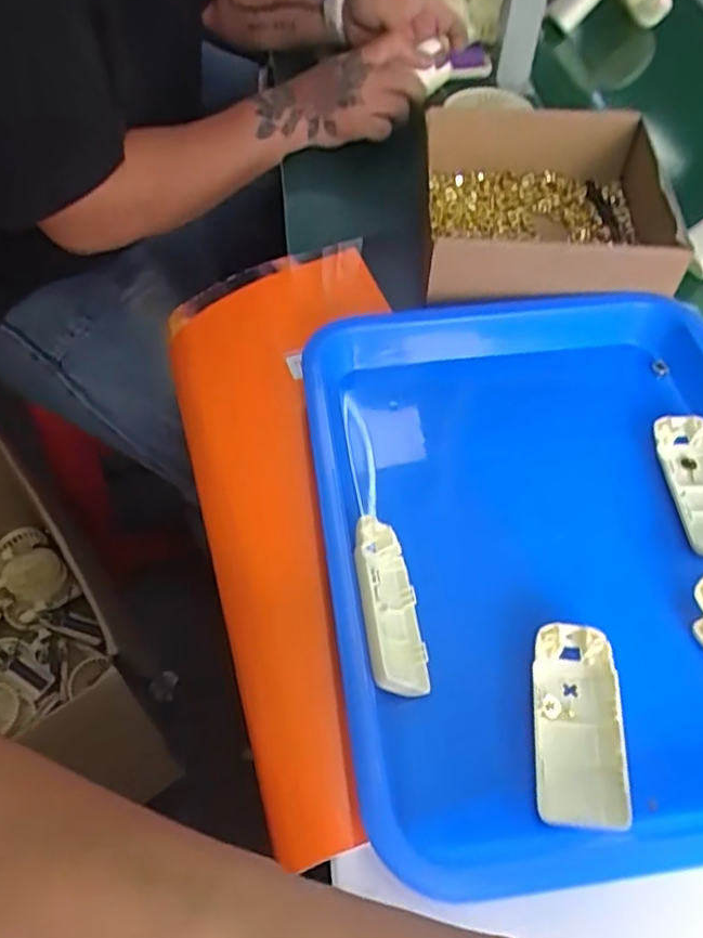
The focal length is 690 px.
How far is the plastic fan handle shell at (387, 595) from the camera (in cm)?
40.7
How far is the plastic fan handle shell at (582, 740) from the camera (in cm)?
37.7
